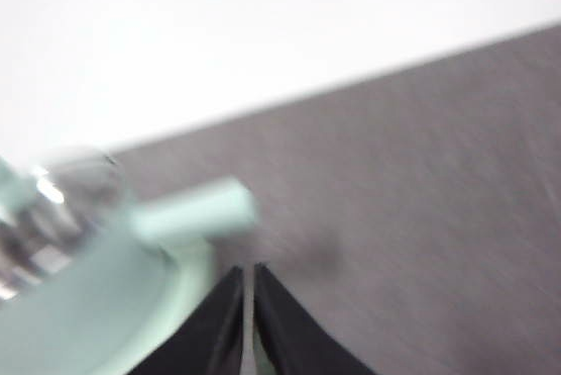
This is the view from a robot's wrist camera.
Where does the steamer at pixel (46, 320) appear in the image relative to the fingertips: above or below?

In the image, the steamer at pixel (46, 320) is below the fingertips.

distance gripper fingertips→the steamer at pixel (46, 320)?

That's about 20.1 centimetres.

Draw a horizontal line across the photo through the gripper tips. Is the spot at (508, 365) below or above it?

In the photo, the spot at (508, 365) is below the gripper tips.

